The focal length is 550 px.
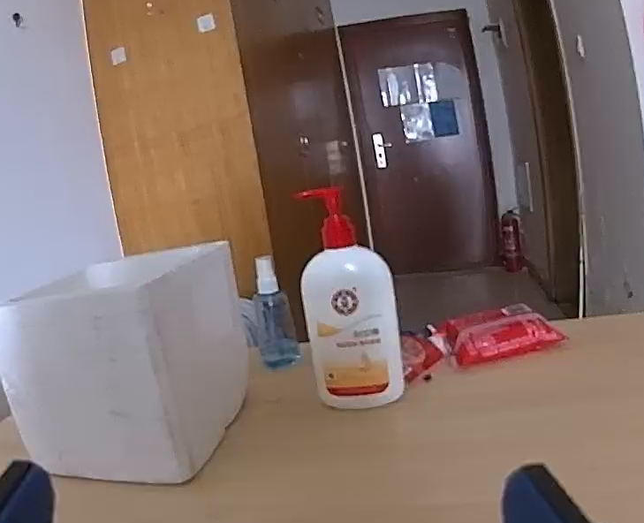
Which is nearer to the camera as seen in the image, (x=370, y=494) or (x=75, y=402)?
(x=370, y=494)

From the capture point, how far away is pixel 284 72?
7.443 feet

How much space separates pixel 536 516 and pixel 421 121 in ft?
13.68

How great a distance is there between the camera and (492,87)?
12.701 feet

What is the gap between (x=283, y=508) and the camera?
0.34m

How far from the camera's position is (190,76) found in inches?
69.37

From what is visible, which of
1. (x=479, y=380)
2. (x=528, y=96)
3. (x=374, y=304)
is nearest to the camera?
(x=374, y=304)

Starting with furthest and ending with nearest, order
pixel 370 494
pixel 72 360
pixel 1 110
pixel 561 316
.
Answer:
pixel 561 316 > pixel 1 110 > pixel 72 360 > pixel 370 494

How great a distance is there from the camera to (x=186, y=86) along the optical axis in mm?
1771

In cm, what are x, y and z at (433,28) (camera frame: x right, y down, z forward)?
(88.0, -180.7, 387.0)

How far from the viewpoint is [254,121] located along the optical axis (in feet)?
5.93

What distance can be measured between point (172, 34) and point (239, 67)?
28.6cm

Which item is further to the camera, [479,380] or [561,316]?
[561,316]

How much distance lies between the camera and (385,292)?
1.500 ft

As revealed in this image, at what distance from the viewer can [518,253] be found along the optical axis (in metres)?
3.89

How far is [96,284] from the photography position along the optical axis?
1.735 ft

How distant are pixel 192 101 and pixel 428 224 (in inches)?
107.64

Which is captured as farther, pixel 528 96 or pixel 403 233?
pixel 403 233

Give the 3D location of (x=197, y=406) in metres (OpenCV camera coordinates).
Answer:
(-0.098, 0.115, 0.410)

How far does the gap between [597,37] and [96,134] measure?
1.84 metres

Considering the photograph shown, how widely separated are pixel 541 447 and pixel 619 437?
6.4 centimetres

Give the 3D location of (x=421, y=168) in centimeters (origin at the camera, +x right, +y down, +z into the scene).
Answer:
(77.4, -72.4, 410.7)

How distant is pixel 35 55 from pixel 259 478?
166.7 centimetres
